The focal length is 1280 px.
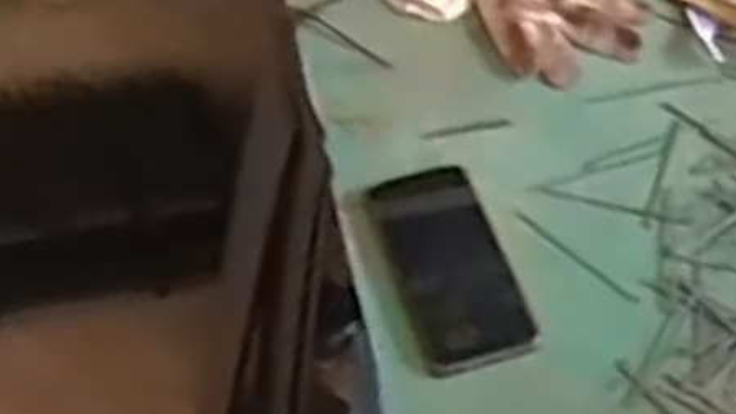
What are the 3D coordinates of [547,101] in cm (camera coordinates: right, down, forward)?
(13.8, -8.2, 97.8)

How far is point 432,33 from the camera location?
3.407ft

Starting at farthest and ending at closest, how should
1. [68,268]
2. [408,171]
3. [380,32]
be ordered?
[68,268] → [380,32] → [408,171]

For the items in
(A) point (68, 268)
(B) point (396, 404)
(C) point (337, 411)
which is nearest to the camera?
(B) point (396, 404)

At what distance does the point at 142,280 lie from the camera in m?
1.518

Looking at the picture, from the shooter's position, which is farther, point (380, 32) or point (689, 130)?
point (380, 32)

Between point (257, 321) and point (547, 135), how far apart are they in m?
0.433

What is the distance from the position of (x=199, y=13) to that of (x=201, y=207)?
9.10 inches

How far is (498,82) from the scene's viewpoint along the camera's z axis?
3.228 feet

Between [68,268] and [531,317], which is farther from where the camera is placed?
[68,268]

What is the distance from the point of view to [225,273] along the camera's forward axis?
4.959ft

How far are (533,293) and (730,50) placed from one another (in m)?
0.287

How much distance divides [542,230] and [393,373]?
162mm

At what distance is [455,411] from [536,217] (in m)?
0.172

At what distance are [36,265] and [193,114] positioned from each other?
0.861 ft

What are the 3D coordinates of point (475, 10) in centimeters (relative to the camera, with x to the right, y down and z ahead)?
(8.8, -16.1, 104.7)

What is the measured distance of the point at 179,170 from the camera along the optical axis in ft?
5.080

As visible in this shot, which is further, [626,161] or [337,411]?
[337,411]

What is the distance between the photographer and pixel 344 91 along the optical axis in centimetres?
98.8

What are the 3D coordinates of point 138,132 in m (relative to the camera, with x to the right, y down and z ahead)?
(-0.272, -0.090, 1.560)

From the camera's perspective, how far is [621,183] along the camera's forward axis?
0.921 meters

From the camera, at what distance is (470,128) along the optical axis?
959 millimetres

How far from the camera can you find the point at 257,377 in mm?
1306
